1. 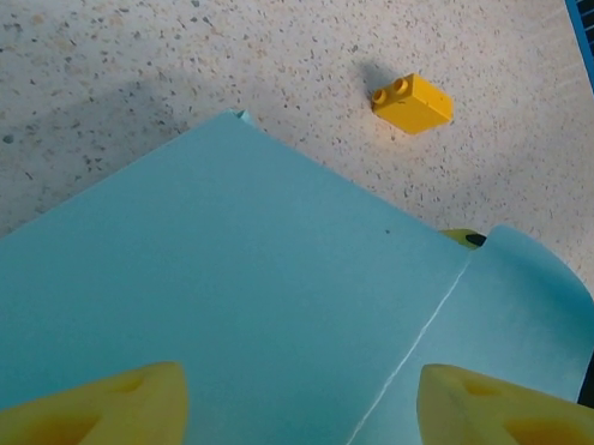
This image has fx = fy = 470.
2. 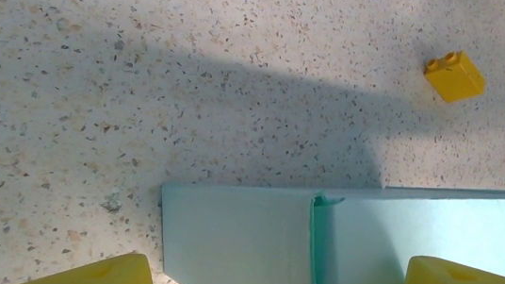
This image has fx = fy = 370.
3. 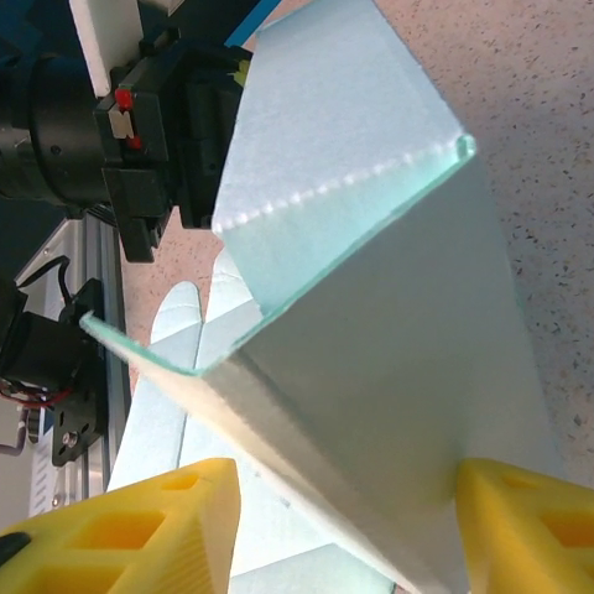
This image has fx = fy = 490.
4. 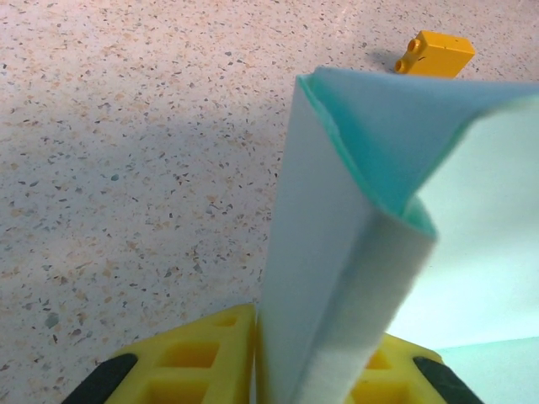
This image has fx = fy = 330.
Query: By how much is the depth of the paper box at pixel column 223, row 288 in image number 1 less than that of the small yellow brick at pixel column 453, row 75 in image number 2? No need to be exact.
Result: 171mm
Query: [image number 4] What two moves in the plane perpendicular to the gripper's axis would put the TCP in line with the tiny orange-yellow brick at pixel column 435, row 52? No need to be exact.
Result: 105mm to the right, 63mm up
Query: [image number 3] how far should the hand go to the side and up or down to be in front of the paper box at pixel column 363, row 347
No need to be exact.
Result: 2mm to the right, 37mm up
